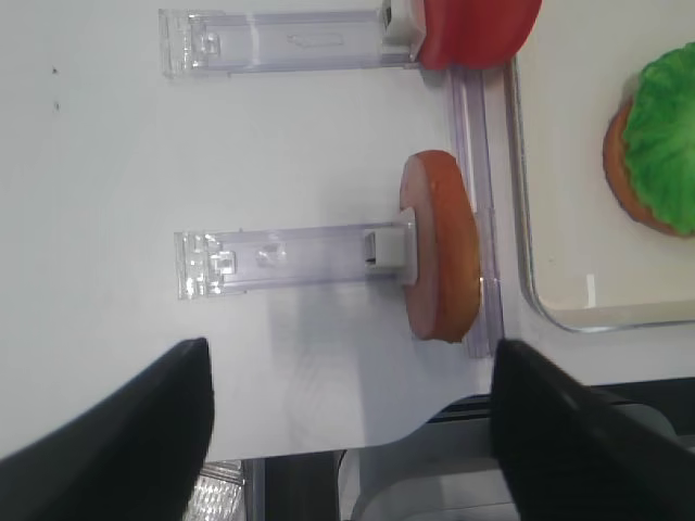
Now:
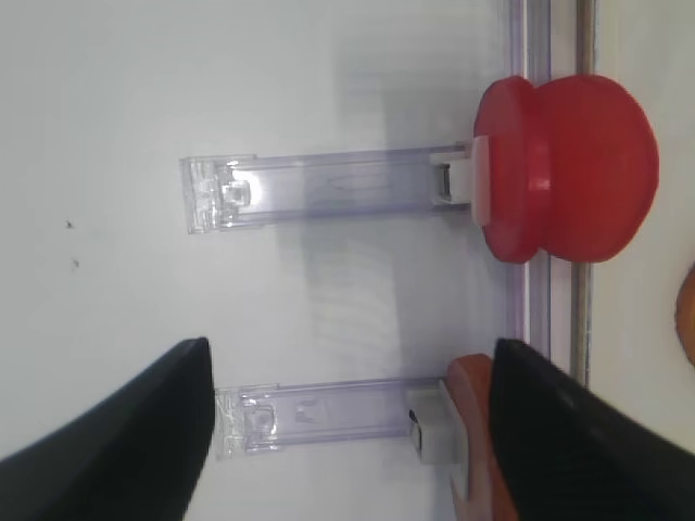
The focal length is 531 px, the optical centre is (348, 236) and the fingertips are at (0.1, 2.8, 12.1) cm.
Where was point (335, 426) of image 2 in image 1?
[296, 271]
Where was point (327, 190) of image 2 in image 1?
[289, 45]
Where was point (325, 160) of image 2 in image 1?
[286, 18]
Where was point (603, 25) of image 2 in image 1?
out of view
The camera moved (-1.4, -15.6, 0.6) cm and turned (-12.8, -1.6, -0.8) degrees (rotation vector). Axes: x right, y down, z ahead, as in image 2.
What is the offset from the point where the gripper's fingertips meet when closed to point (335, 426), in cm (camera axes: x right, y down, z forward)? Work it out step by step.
Same point in image 1: (296, 271)
Lens distortion: small
Corrected for the turn = (296, 271) rotated by (12.8, 1.6, 0.8) degrees = (311, 151)
Shift in y = 151 - 426 = -275 px
Pixels from centre = 151 - 236 = -85 px
Depth = (focal length * move down - pixels from centre * move ahead) / shift = (531 * (-15.6) - (-85) * 0.6) / (-275) = (-8283.6 - (-51)) / (-275) = -8232.6 / (-275) = 29.9 cm
Right of the camera = (x - centre x) * depth / focal length = (335 - 348) * 29.9 / 531 = -0.7 cm
Down from the camera = (y - centre y) * depth / focal length = (426 - 236) * 29.9 / 531 = 10.7 cm
Offset = (right, down, depth) - fingertips = (-0.7, 10.7, 29.9) - (0.1, 2.8, 12.1) = (-0.8, 7.9, 17.8) cm
Between the fingers? no
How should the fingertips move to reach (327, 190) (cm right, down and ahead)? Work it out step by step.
Same point in image 1: (289, 45)
Lens distortion: small
Corrected for the turn = (289, 45) rotated by (12.8, 1.6, 0.8) degrees = (302, -103)
Shift in y = -103 - 190 = -293 px
Pixels from centre = -103 - 236 = -339 px
Depth = (focal length * move down - pixels from centre * move ahead) / shift = (531 * (-15.6) - (-339) * 0.6) / (-293) = (-8283.6 - (-203.4)) / (-293) = -8080.2 / (-293) = 27.6 cm
Right of the camera = (x - centre x) * depth / focal length = (327 - 348) * 27.6 / 531 = -1.1 cm
Down from the camera = (y - centre y) * depth / focal length = (190 - 236) * 27.6 / 531 = -2.4 cm
Offset = (right, down, depth) - fingertips = (-1.1, -2.4, 27.6) - (0.1, 2.8, 12.1) = (-1.2, -5.2, 15.5) cm
Between the fingers? no
